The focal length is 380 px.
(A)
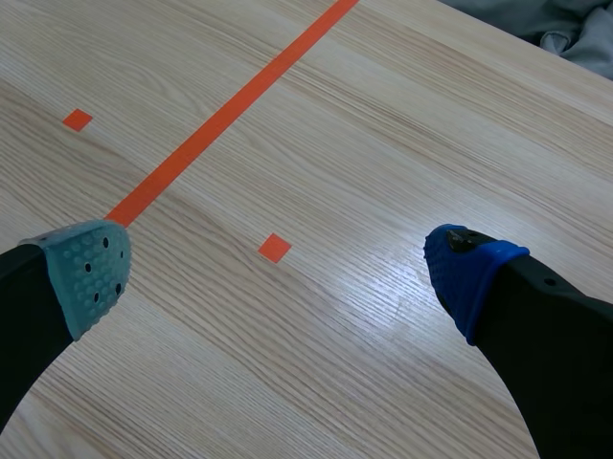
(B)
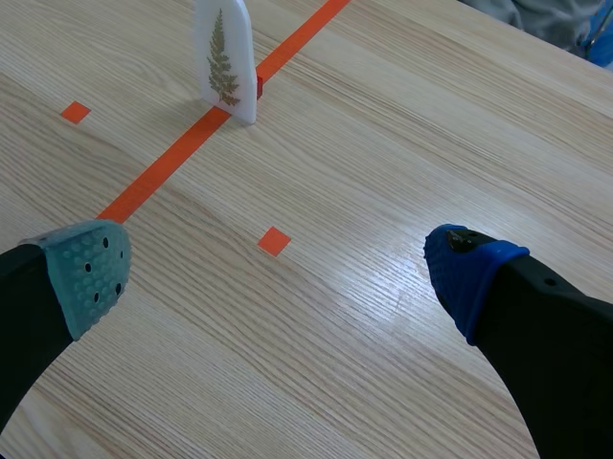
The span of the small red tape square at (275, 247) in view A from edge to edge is 2.0 cm.
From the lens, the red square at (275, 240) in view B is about 30.3 cm away.
